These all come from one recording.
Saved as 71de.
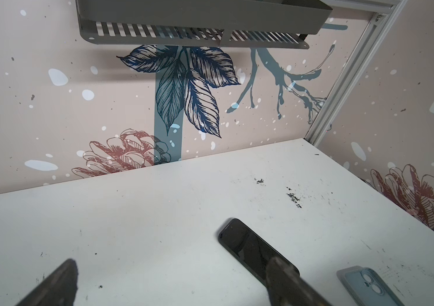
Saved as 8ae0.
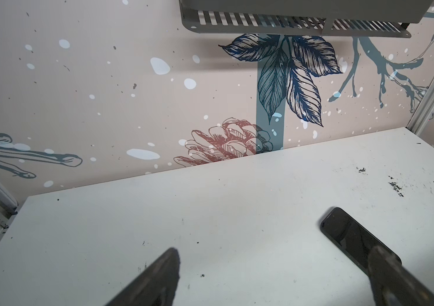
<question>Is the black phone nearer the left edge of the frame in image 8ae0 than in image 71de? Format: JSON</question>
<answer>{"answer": "no"}</answer>
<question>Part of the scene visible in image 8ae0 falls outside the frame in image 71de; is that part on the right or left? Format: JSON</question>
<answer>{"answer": "left"}</answer>
